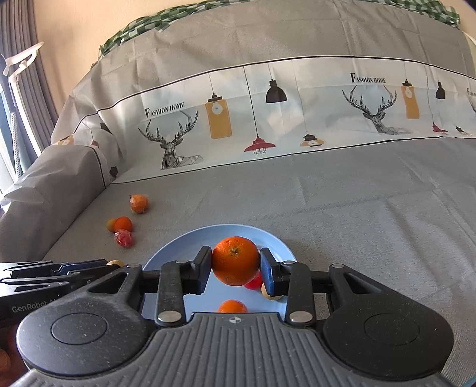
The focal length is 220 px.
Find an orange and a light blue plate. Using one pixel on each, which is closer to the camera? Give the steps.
Orange: pixel (235, 257), depth ≈ 13.3 cm
Light blue plate: pixel (186, 246), depth ≈ 30.9 cm
Depths: 13.3 < 30.9
Closer to the camera: orange
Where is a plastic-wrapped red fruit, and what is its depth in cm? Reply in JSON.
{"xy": [123, 237], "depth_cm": 34.6}
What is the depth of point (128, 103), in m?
0.590
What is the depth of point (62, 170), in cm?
41.0
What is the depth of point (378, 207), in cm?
30.5
